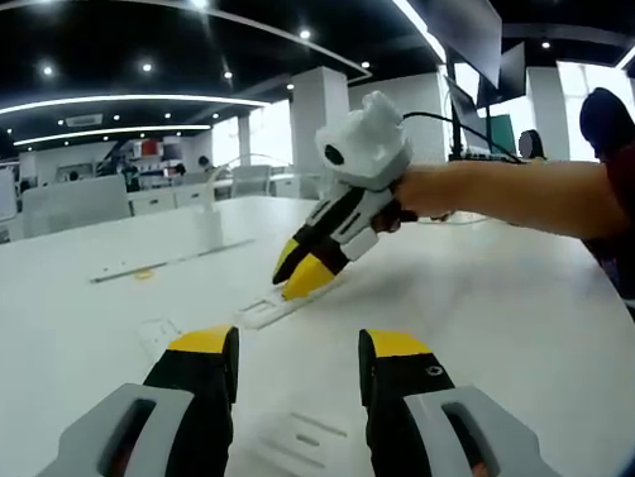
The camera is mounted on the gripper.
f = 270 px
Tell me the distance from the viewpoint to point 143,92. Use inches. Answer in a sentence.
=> It's about 148.4 in away.
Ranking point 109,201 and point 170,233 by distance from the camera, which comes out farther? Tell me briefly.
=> Point 109,201.
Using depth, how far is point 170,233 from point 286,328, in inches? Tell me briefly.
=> approx 18.4 in
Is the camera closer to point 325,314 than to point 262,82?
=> yes
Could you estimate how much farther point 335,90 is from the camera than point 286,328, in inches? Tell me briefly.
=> 180.7 in behind.
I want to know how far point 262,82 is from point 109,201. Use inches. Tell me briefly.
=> 202.2 in or so.
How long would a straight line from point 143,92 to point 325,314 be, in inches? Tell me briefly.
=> ~220.7 in
